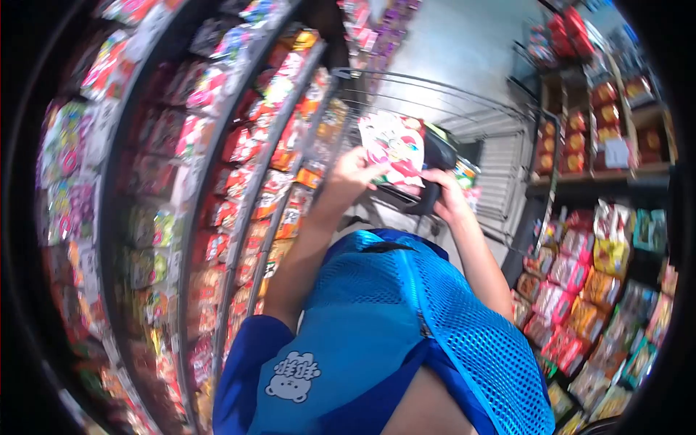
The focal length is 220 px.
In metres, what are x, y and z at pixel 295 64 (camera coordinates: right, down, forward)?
(-0.163, -0.484, 0.588)

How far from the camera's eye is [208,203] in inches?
22.30

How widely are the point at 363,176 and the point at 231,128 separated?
414mm

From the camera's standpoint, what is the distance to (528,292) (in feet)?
3.207

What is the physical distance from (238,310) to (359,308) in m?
0.896

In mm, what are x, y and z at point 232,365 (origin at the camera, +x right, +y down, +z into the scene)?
(-143, 191, 203)

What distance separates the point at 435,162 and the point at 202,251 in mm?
670

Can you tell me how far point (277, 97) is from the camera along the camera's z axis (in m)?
0.593

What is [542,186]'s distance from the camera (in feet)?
3.440

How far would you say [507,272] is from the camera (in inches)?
48.13

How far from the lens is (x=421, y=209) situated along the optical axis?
16.61 inches

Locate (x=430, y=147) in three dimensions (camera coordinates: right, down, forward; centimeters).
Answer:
(14.9, -11.6, 35.7)

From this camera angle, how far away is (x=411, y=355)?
16.5 centimetres

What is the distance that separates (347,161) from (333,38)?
61.2cm

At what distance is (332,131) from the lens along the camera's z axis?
1154 mm

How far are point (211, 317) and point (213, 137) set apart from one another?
68.0 centimetres

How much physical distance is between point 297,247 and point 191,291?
51.0 centimetres

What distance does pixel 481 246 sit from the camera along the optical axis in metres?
0.345
